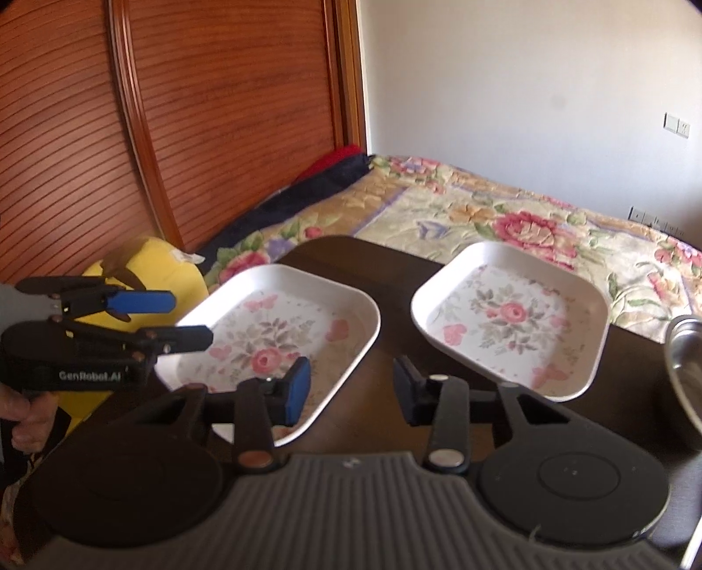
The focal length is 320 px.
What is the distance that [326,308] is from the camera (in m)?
0.265

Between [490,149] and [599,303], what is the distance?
172.6 centimetres

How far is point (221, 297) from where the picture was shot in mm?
269

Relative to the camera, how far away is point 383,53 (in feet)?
5.265

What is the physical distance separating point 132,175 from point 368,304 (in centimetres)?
66.1

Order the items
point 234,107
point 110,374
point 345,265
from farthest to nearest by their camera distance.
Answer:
1. point 234,107
2. point 345,265
3. point 110,374

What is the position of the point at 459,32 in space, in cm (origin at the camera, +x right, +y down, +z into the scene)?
(57.7, -140.3, 129.5)

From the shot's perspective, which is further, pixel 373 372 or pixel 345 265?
pixel 345 265

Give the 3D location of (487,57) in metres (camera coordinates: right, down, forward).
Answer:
(0.719, -1.249, 1.310)

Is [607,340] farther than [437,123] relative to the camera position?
No

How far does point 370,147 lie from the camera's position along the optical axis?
6.821 feet

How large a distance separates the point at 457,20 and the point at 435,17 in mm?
130

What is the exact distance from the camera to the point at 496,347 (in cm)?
22.1

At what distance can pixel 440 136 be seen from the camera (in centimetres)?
175.8

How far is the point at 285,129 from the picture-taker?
2.851ft

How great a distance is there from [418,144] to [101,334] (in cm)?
204.8

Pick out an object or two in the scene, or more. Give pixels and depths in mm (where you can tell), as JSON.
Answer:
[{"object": "steel bowl", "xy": [684, 364]}, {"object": "slatted wooden wardrobe", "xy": [175, 109], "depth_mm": 573}]

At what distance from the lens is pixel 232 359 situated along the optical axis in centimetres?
23.3
